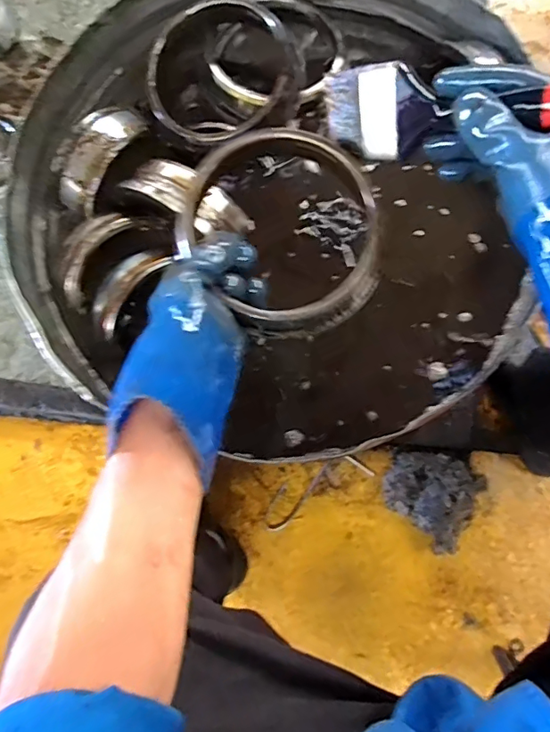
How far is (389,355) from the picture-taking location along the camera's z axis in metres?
0.544

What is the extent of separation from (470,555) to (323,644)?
0.276 m

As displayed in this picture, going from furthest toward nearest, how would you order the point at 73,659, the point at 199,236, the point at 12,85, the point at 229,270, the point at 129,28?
1. the point at 12,85
2. the point at 129,28
3. the point at 199,236
4. the point at 229,270
5. the point at 73,659

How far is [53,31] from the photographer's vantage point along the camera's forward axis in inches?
40.44

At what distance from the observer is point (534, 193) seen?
1.063 feet

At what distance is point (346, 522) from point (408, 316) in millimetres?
448

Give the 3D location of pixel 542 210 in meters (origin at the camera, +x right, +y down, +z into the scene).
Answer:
(0.176, -0.102, 0.325)

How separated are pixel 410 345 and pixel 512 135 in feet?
0.844

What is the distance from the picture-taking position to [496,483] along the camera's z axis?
84.8cm

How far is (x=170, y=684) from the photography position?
1.097ft

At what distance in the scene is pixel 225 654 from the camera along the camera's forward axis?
410mm

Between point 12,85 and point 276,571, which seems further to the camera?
point 12,85

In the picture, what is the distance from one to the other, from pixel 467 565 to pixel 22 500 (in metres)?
0.764

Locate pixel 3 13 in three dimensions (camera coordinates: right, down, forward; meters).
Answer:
(-0.545, -0.707, 1.005)

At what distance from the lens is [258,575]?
0.846 meters

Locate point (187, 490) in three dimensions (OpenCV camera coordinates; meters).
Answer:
(-0.061, 0.087, 0.362)

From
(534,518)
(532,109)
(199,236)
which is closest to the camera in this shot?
(532,109)

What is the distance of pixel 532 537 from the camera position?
0.818 meters

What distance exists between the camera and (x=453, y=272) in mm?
552

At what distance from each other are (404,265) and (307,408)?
0.195 meters

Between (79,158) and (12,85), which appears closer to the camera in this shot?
(79,158)

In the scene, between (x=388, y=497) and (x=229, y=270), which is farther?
(x=388, y=497)
